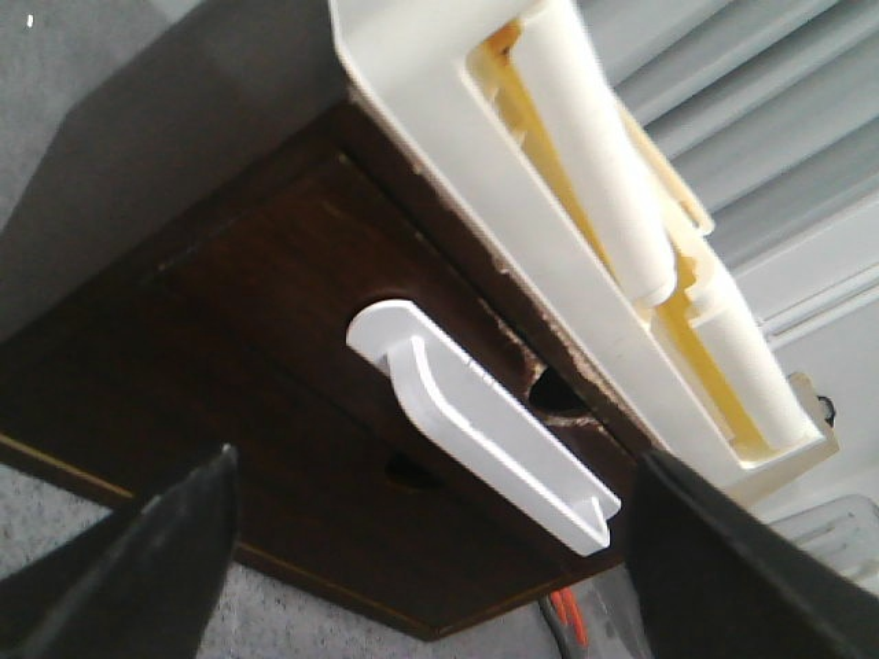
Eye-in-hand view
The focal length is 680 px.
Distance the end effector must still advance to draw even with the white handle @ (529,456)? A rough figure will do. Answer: 0.16 metres.
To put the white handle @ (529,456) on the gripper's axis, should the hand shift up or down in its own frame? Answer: Down.
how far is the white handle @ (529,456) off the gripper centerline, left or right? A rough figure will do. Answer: Right: 0.04 metres.
